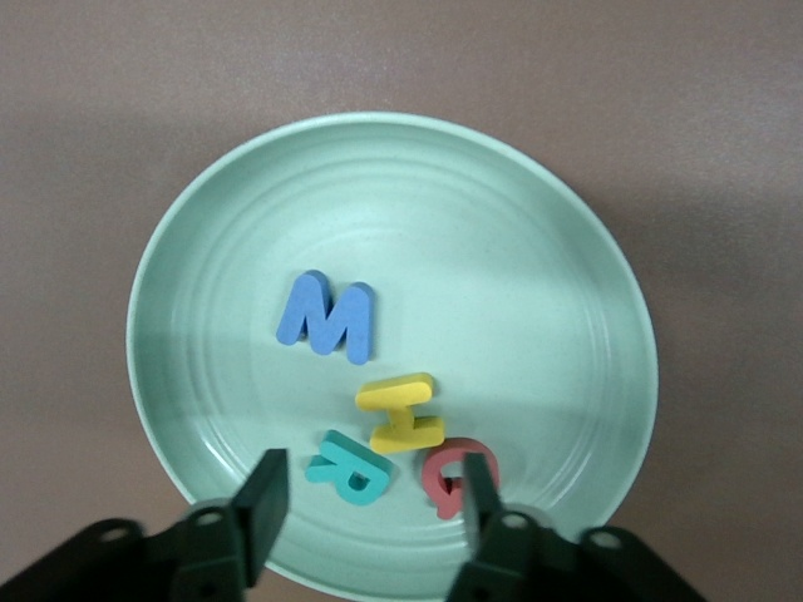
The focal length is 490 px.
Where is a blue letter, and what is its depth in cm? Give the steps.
Pixel: (310, 316)
Edges: (286, 303), (371, 327)
Span in the image = sqrt((371 - 286)^2 + (327 - 303)^2) = 88 px
Physical span ≈ 3.6 cm
Depth = focal length * physical span / span in the image = 490 * 3.6 / 88 = 20.0 cm
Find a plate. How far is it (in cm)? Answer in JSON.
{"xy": [508, 295], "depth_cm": 18.5}
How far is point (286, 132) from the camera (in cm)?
15.8
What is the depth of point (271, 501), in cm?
13.9
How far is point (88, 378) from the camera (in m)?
0.230
